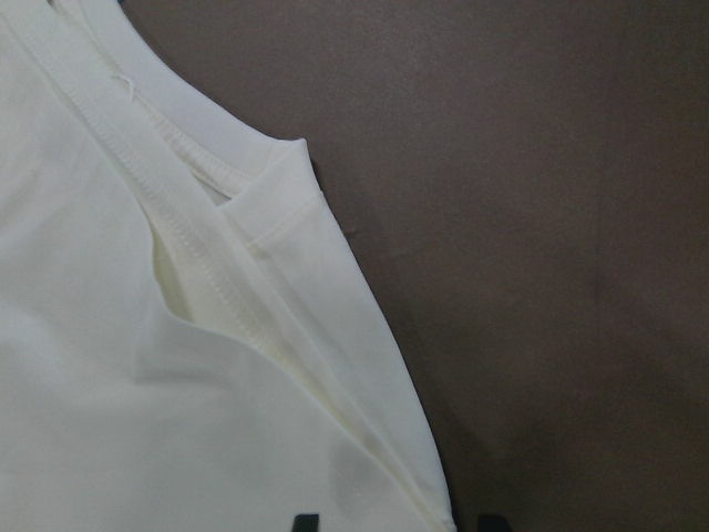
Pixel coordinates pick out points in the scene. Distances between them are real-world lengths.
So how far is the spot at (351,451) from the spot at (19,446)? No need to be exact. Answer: ~14 centimetres
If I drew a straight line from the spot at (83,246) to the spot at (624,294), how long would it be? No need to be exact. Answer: ~20 centimetres
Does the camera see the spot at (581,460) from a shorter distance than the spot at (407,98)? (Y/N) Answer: Y
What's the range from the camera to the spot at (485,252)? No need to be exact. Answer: ~17 centimetres
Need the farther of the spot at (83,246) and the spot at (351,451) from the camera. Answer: the spot at (83,246)
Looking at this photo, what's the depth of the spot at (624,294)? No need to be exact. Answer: ~16 centimetres
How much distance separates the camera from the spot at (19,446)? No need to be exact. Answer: ~20 centimetres
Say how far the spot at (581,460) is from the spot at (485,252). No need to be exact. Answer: ~7 centimetres
